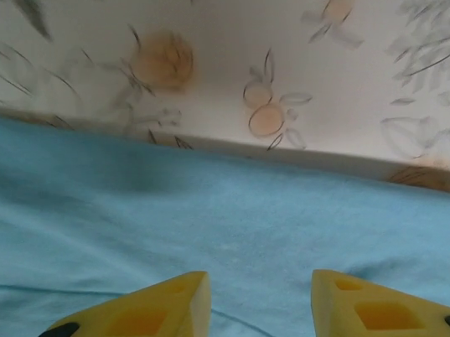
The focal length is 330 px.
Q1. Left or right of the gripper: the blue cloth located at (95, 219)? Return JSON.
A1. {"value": "left"}

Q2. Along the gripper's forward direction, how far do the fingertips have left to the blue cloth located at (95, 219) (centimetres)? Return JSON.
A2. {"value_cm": 2.7}

